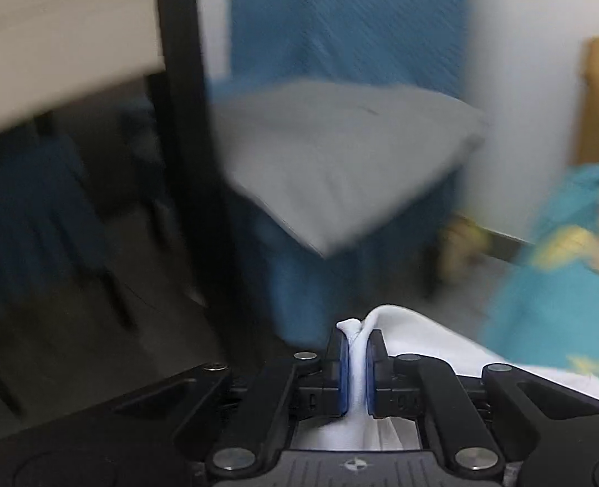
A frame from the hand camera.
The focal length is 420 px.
the spot at pixel [15, 254] camera distance (millimetres) ... 603
the spot at pixel [285, 103] camera distance (millimetres) ... 519
the spot at pixel [275, 400] camera distance (millimetres) ... 82
the spot at pixel [551, 41] camera distance (millimetres) ... 627
the spot at pixel [243, 286] camera distance (millimetres) ... 506
the spot at pixel [278, 248] camera distance (millimetres) ... 505
